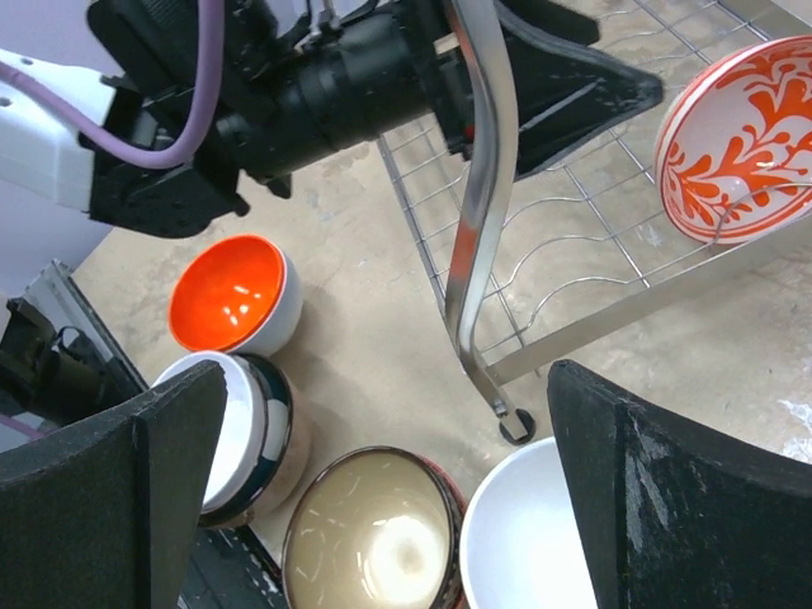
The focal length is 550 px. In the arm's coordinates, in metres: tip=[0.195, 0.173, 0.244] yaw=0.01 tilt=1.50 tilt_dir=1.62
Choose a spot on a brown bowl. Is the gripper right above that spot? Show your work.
Brown bowl: pixel (372, 538)
Spot straight below the gripper: (553, 525)
Gap right in the picture ≈ -0.116 m
Gap up in the picture ≈ 0.005 m, ignoring height (the point only appears below the landing spot because of the viewpoint)
Picture right, in the arm's axes = (cos(yaw), sin(yaw)) = (cos(0.01), sin(0.01)) = (1.000, 0.010)
Picture up, in the arm's axes = (-sin(yaw), cos(yaw)) = (-0.010, 1.000)
Move = gap right × picture right + gap up × picture up = -0.116 × (1.000, 0.010) + 0.005 × (-0.010, 1.000) = (-0.116, 0.004) m
Target = tip + move = (0.195, 0.173) + (-0.116, 0.004) = (0.079, 0.177) m
Distance to move = √((-0.116)² + 0.004²) = 0.116 m
Lined up (within 0.02 m)? 0.116 ≥ 0.02, so no
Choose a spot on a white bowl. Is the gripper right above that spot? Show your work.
White bowl: pixel (522, 551)
Spot straight below the gripper: (553, 525)
Gap right in the picture ≈ -0.016 m
Gap up in the picture ≈ -0.014 m
Picture right, in the arm's axes = (cos(yaw), sin(yaw)) = (cos(0.01), sin(0.01)) = (1.000, 0.010)
Picture up, in the arm's axes = (-sin(yaw), cos(yaw)) = (-0.010, 1.000)
Move = gap right × picture right + gap up × picture up = -0.016 × (1.000, 0.010) + (-0.014) × (-0.010, 1.000) = (-0.016, -0.014) m
Target = tip + move = (0.195, 0.173) + (-0.016, -0.014) = (0.179, 0.159) m
Distance to move = √((-0.016)² + (-0.014)²) = 0.021 m
Lined up (within 0.02 m)? 0.021 ≥ 0.02, so no
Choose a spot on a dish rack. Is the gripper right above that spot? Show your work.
Dish rack: pixel (566, 263)
Spot straight below the gripper: (553, 525)
Gap right in the picture ≈ 0.034 m
Gap up in the picture ≈ 0.193 m
Picture right, in the arm's axes = (cos(yaw), sin(yaw)) = (cos(0.01), sin(0.01)) = (1.000, 0.010)
Picture up, in the arm's axes = (-sin(yaw), cos(yaw)) = (-0.010, 1.000)
Move = gap right × picture right + gap up × picture up = 0.034 × (1.000, 0.010) + 0.193 × (-0.010, 1.000) = (0.032, 0.193) m
Target = tip + move = (0.195, 0.173) + (0.032, 0.193) = (0.227, 0.366) m
Distance to move = √(0.032² + 0.193²) = 0.196 m
Lined up (within 0.02 m)? 0.196 ≥ 0.02, so no
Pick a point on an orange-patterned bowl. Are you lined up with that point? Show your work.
Orange-patterned bowl: pixel (768, 121)
Spot straight below the gripper: (553, 525)
Gap right in the picture ≈ 0.168 m
Gap up in the picture ≈ 0.200 m
Picture right, in the arm's axes = (cos(yaw), sin(yaw)) = (cos(0.01), sin(0.01)) = (1.000, 0.010)
Picture up, in the arm's axes = (-sin(yaw), cos(yaw)) = (-0.010, 1.000)
Move = gap right × picture right + gap up × picture up = 0.168 × (1.000, 0.010) + 0.200 × (-0.010, 1.000) = (0.166, 0.202) m
Target = tip + move = (0.195, 0.173) + (0.166, 0.202) = (0.361, 0.375) m
Distance to move = √(0.166² + 0.202²) = 0.261 m
Lined up (within 0.02 m)? 0.261 ≥ 0.02, so no
